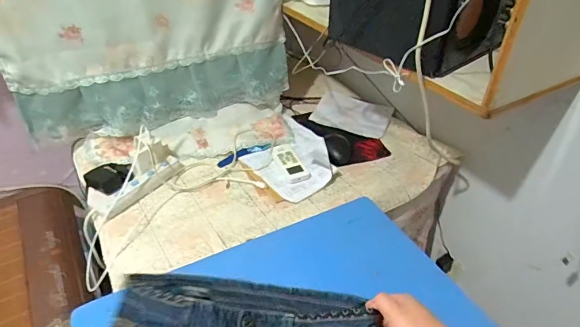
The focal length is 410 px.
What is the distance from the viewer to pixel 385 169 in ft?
3.355

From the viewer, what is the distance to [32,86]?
91.8 cm

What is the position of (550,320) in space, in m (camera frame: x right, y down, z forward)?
(0.626, 0.377, 0.994)

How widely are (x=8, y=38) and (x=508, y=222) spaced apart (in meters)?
1.208

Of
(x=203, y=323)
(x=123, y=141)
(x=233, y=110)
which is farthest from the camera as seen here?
(x=233, y=110)

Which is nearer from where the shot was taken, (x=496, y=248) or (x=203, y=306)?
(x=203, y=306)

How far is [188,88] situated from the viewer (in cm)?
106.5

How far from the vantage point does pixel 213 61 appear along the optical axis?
101.5 centimetres

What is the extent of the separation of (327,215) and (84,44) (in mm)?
657

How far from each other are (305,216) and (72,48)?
634 mm

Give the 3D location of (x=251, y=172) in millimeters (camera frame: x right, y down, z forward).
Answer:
(-93, 23, 992)

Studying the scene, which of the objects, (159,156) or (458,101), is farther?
(159,156)

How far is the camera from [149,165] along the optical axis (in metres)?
0.965

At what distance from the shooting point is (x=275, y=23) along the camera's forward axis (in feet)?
3.429

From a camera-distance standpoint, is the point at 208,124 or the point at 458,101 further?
the point at 208,124

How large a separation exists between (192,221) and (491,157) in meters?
0.719

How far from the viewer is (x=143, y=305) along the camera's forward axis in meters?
0.529

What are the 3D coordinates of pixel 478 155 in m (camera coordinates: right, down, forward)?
(0.468, -0.021, 1.029)

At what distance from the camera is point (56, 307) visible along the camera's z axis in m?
1.088

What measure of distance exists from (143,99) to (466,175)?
847mm

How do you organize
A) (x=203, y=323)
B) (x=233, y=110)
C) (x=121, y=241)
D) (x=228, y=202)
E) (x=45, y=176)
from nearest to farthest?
(x=203, y=323) → (x=121, y=241) → (x=228, y=202) → (x=233, y=110) → (x=45, y=176)

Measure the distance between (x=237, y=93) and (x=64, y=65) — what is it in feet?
1.377

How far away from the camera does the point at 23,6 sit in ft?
2.747
